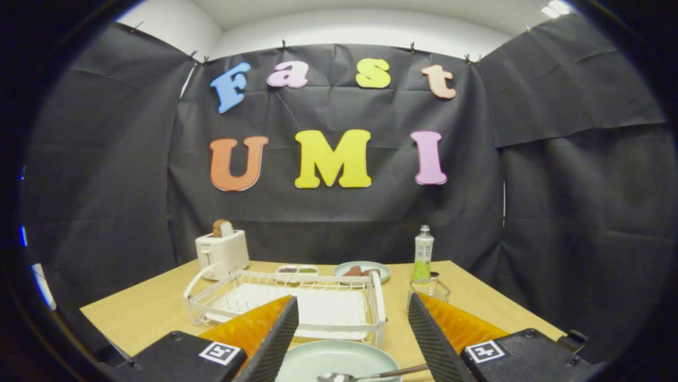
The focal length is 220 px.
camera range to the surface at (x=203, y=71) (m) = 0.949
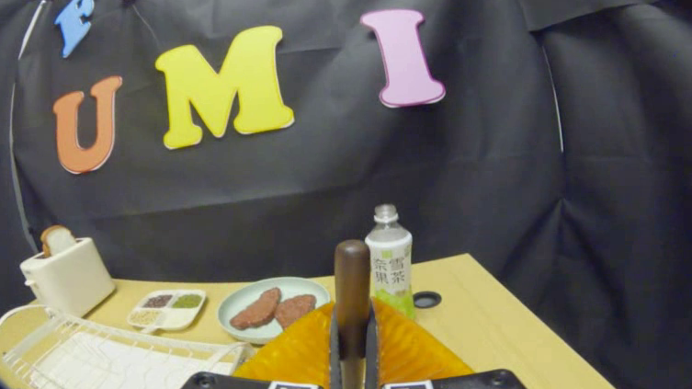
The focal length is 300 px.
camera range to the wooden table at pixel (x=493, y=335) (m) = 0.337
